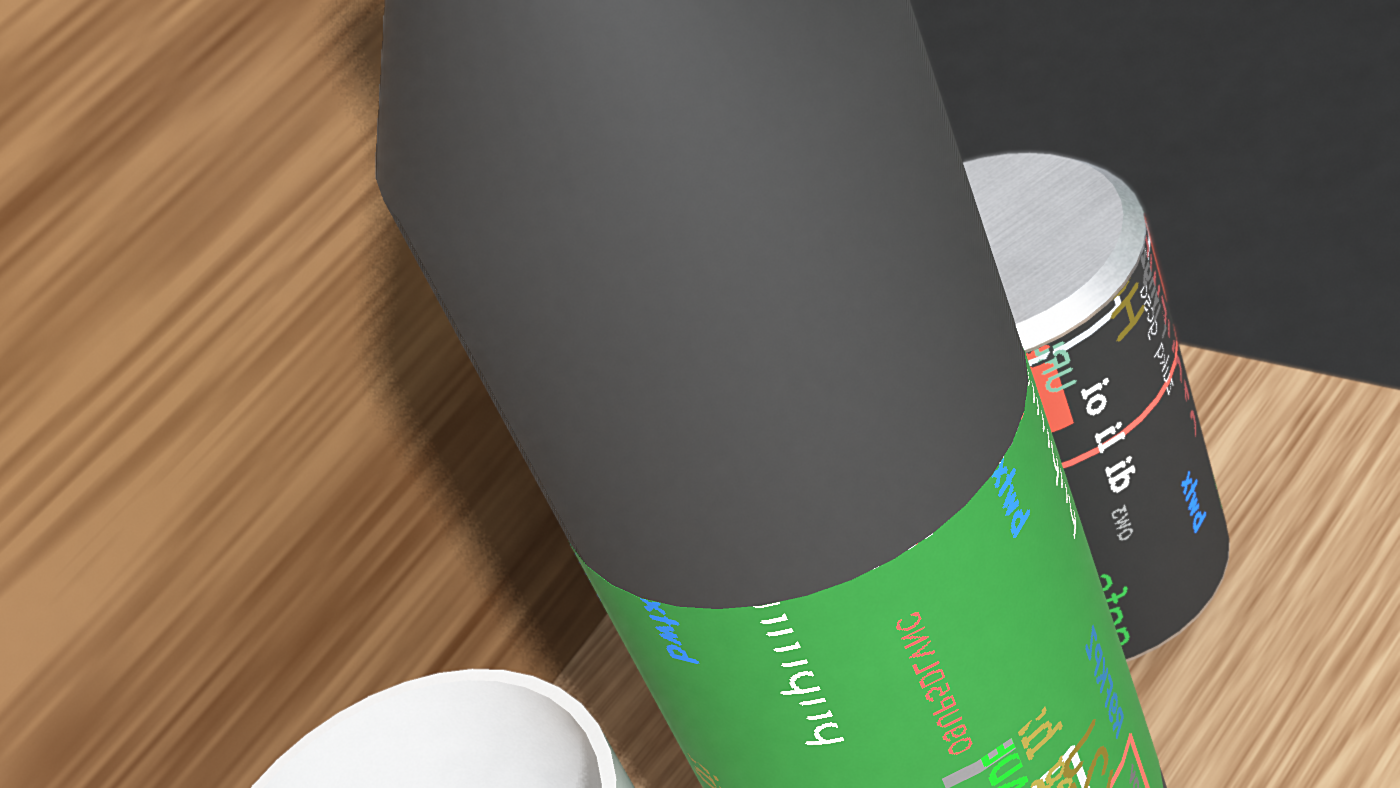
Operator: Is pixel <565, 131> more remote from the camera than pixel <1343, 583>? Answer yes or no.
Robot: No.
Operator: Would you say pixel <1095, 546> sits under 60 centimetres away from the camera? Answer yes or no.
Robot: Yes.
Operator: i need the depth for pixel <779, 177>
Robot: The depth is 29 centimetres.
Operator: How far away does pixel <15, 161> sit from the point where this was shot?
Robot: Around 42 centimetres.
